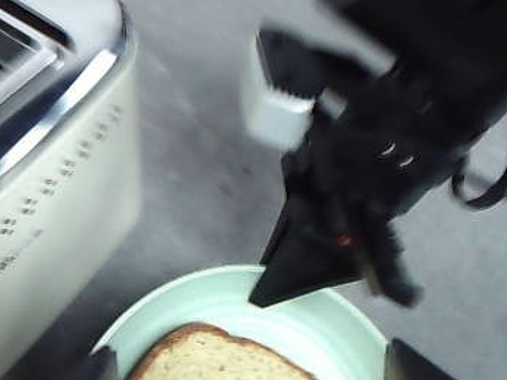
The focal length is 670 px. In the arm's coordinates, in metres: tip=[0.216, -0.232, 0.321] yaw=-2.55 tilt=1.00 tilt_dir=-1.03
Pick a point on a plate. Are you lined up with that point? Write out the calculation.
Plate: pixel (320, 331)
Spot straight below the gripper: below the picture
Error right in the picture ≈ 0.055 m
Error up in the picture ≈ 0.125 m
Picture right, in the arm's axes = (cos(yaw), sin(yaw)) = (cos(-2.55), sin(-2.55)) = (-0.830, -0.558)
Picture up, in the arm's axes = (-sin(yaw), cos(yaw)) = (0.558, -0.830)
Move = error right × picture right + error up × picture up = 0.055 × (-0.830, -0.558) + 0.125 × (0.558, -0.830) = (0.024, -0.134) m
Goal = tip + move = (0.216, -0.232) + (0.024, -0.134) = (0.240, -0.366) m
Length of the move = √(0.024² + (-0.134)²) = 0.136 m
Lined up (within 0.02 m)? 0.136 ≥ 0.02, so no
